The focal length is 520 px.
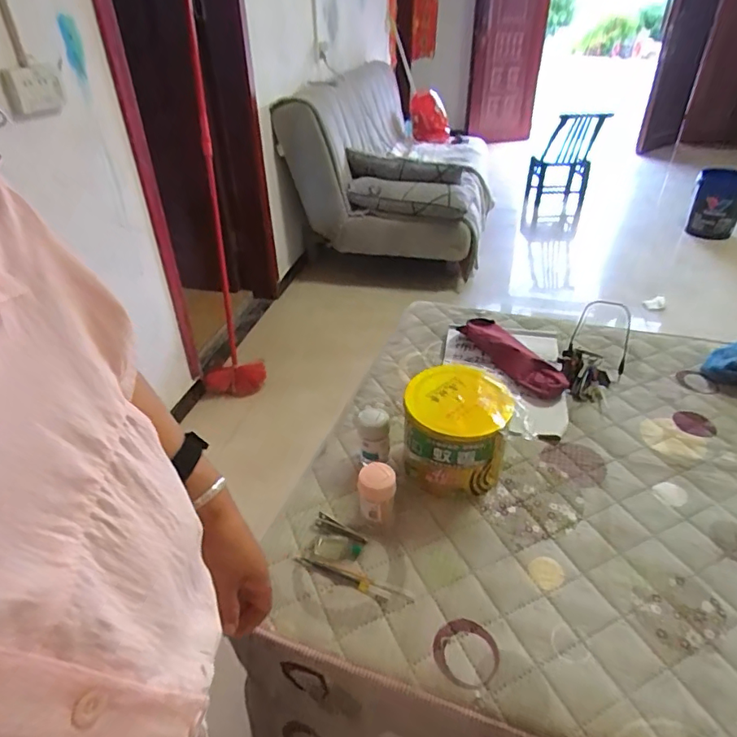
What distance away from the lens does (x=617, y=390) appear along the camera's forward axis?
2.974 ft

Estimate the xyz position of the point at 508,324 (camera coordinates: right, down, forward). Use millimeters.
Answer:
(295, -94, 1105)

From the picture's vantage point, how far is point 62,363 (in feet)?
0.735

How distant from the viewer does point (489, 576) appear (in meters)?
0.617

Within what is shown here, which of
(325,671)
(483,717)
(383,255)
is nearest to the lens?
(483,717)

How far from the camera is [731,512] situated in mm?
687

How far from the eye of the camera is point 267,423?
8.124 feet

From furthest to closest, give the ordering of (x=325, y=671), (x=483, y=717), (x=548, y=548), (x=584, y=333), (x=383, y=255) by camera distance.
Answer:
(x=383, y=255), (x=584, y=333), (x=548, y=548), (x=325, y=671), (x=483, y=717)

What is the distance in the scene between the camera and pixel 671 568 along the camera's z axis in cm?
62.0

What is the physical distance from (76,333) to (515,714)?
0.516 m

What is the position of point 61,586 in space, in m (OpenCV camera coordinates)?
(-0.114, 0.081, 0.194)

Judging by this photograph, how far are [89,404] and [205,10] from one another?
8.257 ft

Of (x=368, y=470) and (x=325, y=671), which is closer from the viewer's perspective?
(x=325, y=671)

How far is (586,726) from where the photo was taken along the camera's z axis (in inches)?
19.26

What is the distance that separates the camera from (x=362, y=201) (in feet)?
9.174

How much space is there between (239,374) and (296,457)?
19.68 inches

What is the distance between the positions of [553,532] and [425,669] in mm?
244

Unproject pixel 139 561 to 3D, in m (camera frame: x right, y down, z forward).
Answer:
(-0.105, 0.089, 0.241)

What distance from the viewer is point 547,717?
0.499m

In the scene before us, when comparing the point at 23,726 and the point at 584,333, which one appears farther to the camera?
the point at 584,333

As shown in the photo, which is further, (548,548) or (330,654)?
(548,548)

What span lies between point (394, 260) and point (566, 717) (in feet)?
8.481

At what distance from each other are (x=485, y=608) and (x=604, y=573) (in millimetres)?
154
